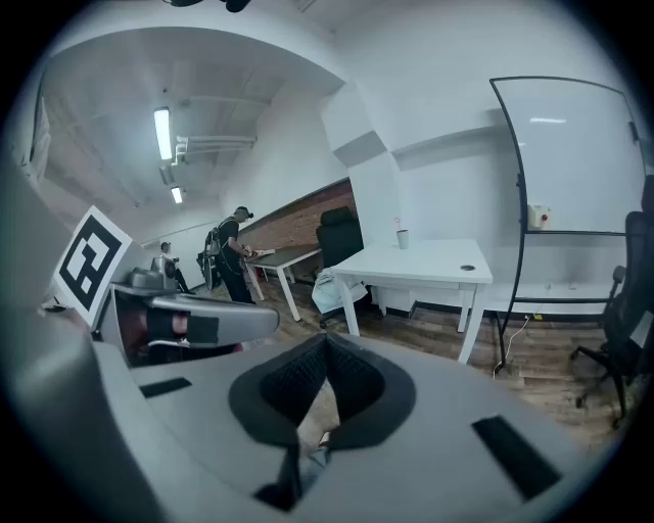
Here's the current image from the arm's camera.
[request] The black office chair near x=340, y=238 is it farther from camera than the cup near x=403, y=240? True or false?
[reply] true
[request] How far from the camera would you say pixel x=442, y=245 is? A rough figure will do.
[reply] 3 ft
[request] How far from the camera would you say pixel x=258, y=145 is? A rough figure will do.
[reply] 7 ft
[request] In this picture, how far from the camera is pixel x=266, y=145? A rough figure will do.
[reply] 7 ft
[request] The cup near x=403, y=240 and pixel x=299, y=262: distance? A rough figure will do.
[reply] 6 ft
